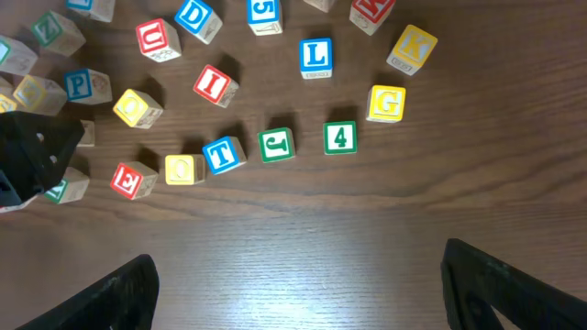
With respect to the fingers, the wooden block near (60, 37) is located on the left.
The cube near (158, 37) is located 293 mm from the end effector's fingertips.
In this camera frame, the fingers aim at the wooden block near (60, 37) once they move up.
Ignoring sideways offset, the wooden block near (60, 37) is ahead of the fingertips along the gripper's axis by 266 mm.
